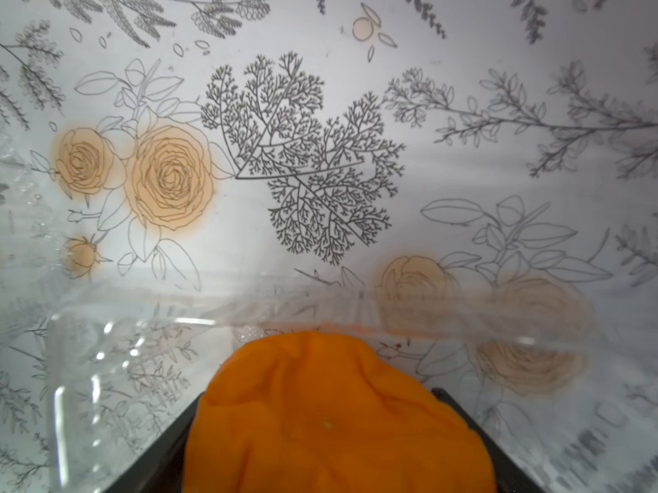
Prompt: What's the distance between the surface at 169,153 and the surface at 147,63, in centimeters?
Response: About 3.5 cm

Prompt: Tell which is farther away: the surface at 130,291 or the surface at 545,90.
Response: The surface at 130,291

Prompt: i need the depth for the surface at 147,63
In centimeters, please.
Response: About 10.9 cm

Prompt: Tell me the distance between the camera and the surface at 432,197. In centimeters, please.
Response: About 10.0 cm

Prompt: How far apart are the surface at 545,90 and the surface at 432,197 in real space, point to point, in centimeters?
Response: About 4.7 cm

